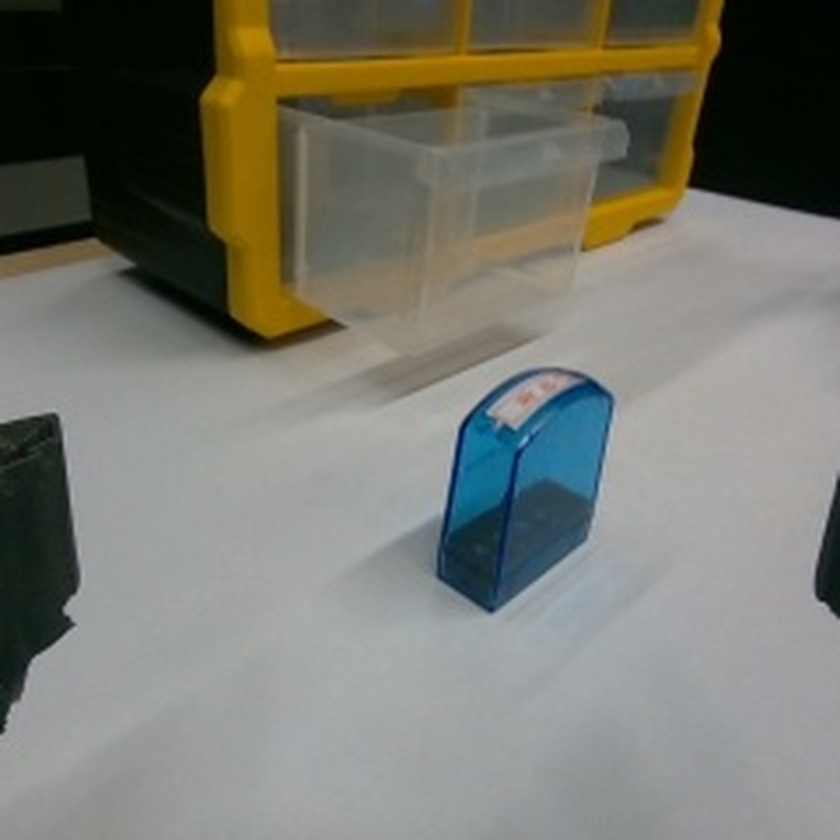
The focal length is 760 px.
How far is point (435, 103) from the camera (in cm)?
37.1
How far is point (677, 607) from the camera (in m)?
0.219
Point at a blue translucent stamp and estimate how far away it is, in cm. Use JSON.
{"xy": [530, 442], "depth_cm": 19.1}
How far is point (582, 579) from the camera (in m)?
0.228
